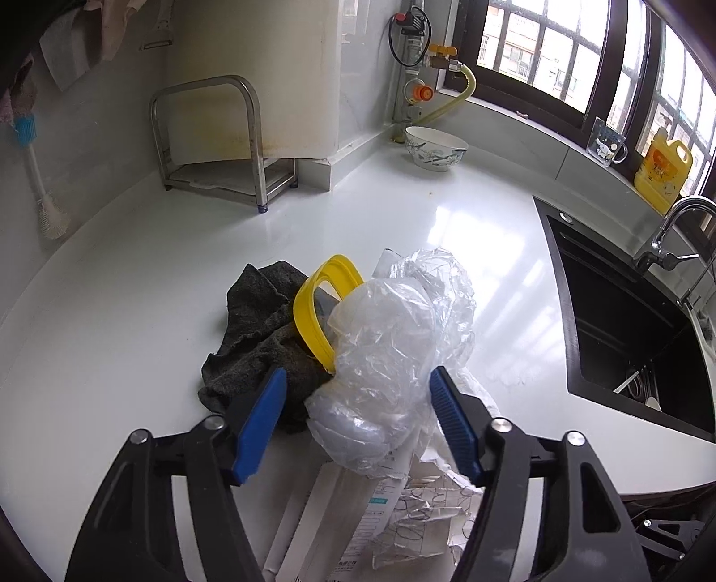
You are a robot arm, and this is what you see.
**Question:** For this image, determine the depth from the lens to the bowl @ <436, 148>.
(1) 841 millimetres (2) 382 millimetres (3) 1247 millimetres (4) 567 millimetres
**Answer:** 2

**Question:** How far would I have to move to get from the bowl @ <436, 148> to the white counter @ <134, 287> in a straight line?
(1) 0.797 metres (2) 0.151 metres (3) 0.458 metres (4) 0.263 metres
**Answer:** 3

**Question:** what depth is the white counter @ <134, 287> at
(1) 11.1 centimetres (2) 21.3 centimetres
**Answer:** 2

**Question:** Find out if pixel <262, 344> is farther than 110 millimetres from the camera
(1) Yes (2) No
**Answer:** 1

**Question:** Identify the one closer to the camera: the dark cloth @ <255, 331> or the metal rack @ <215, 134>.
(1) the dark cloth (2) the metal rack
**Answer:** 1

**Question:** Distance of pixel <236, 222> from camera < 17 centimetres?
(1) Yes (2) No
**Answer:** 2

